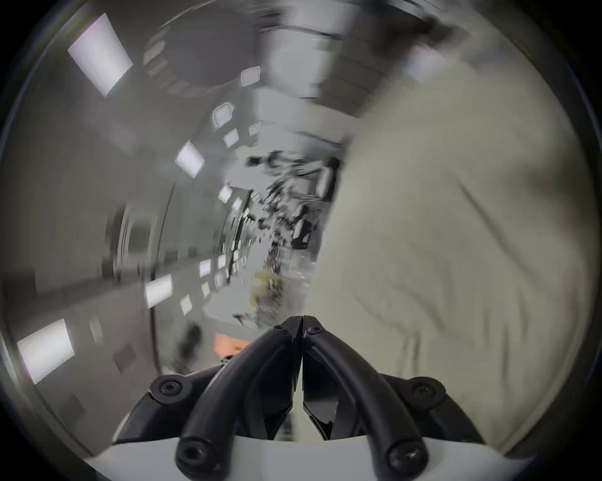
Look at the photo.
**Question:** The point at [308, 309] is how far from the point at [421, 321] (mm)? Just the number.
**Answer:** 843

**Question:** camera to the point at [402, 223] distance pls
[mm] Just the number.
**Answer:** 372

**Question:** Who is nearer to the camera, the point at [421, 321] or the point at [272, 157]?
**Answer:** point at [421, 321]

